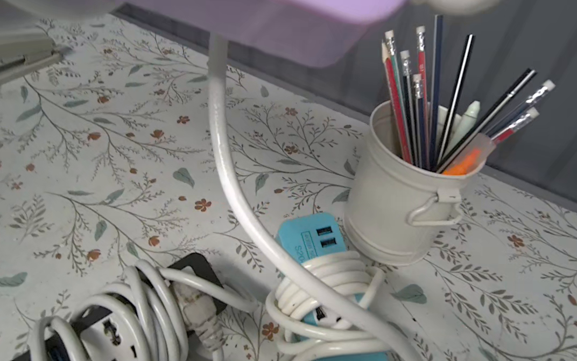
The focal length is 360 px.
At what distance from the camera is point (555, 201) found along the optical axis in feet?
1.406

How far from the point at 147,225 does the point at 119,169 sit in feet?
0.282

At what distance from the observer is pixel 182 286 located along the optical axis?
241 mm

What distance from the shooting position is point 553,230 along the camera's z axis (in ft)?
1.302

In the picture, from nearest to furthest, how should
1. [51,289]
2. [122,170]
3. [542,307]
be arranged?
[51,289], [542,307], [122,170]

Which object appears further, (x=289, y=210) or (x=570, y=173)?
(x=570, y=173)

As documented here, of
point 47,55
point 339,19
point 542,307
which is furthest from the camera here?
point 47,55

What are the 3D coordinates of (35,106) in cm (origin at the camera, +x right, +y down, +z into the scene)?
(-33.0, -8.9, 45.8)

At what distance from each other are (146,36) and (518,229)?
23.52 inches

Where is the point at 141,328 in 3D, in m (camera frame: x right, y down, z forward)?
(-0.093, 0.087, 0.223)

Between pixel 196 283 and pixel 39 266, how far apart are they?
0.177 meters

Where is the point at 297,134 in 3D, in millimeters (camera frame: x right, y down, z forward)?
(10, -55, 467)

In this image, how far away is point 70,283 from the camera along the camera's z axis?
0.999 ft

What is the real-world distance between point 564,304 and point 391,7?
0.383m

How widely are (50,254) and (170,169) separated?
0.458 feet

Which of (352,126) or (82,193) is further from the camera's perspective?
(352,126)

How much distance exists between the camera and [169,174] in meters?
0.400

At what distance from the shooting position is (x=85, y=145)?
1.371 feet

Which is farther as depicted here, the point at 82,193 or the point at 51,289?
the point at 82,193

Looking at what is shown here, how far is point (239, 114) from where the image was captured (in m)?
0.485

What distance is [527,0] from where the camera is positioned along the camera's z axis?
0.374 meters

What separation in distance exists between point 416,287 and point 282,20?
0.313 m

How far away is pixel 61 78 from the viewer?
50.3 centimetres
